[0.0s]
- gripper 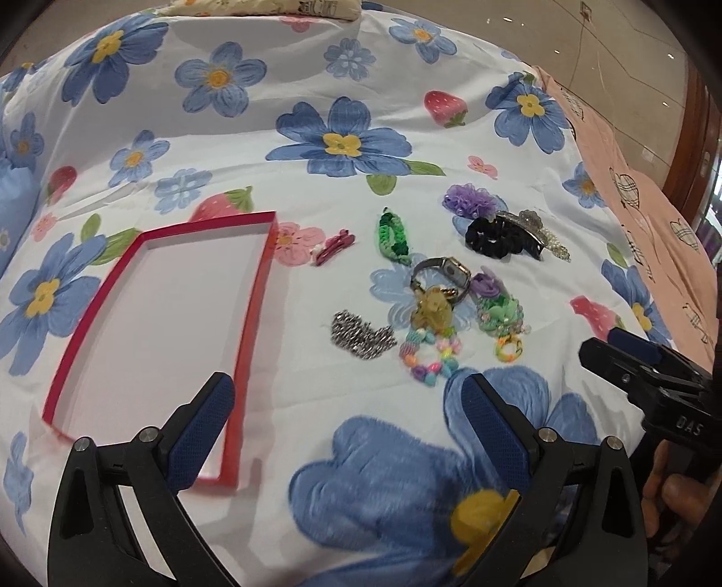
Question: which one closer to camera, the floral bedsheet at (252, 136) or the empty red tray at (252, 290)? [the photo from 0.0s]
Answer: the empty red tray

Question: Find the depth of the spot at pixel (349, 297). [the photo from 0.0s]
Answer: 26.1 centimeters

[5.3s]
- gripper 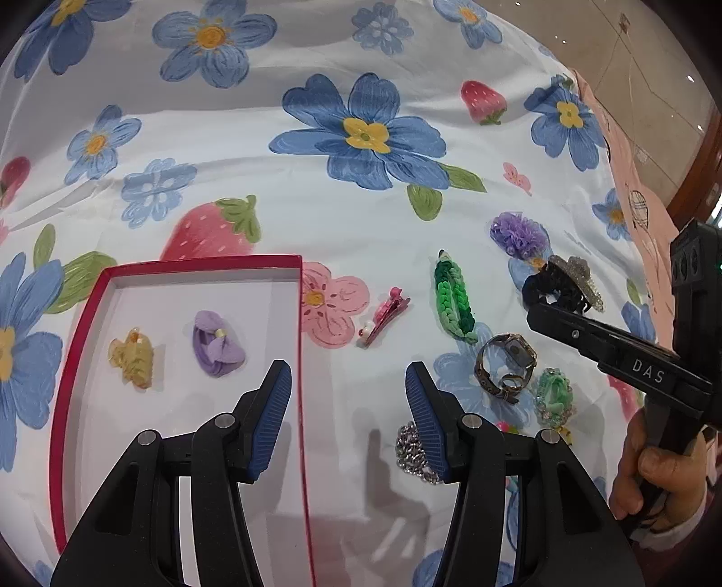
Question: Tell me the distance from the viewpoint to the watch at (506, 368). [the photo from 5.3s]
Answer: 22.0 centimeters

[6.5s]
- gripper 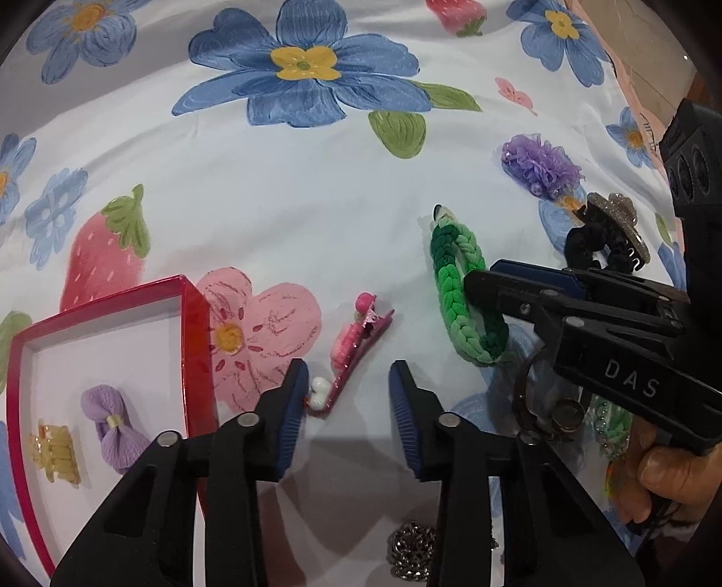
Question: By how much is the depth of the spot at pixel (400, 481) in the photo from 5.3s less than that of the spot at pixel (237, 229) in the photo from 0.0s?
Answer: 16.7 centimeters

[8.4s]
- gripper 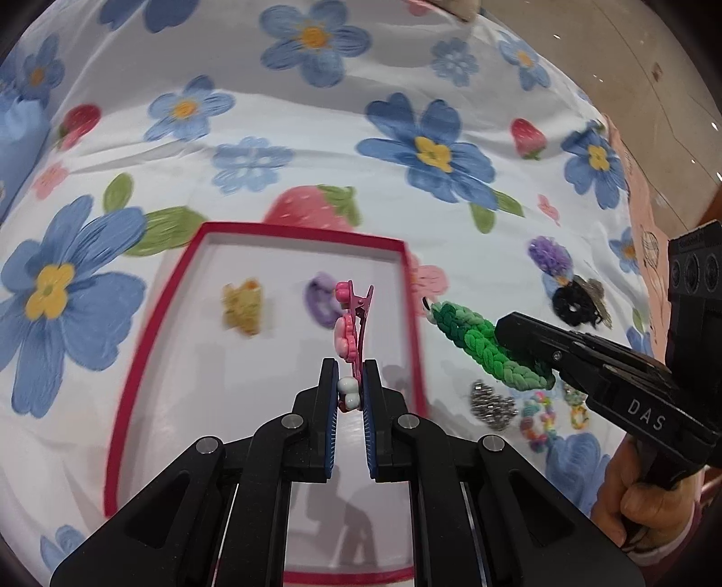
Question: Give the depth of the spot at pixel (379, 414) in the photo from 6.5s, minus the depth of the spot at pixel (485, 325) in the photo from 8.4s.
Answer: -2.5 centimeters

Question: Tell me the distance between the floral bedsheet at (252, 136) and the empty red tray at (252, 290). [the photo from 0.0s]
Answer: 41.1 centimeters

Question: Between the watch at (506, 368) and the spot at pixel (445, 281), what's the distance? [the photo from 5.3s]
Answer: 10.1 centimeters

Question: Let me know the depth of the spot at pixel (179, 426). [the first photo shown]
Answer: 6.9 centimeters

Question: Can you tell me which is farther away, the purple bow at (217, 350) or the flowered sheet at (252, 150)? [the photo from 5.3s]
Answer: the flowered sheet

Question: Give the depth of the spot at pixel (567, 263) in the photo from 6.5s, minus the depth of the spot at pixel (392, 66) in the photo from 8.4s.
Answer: -20.3 centimeters

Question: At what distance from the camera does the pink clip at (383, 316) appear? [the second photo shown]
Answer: 22.4 centimeters

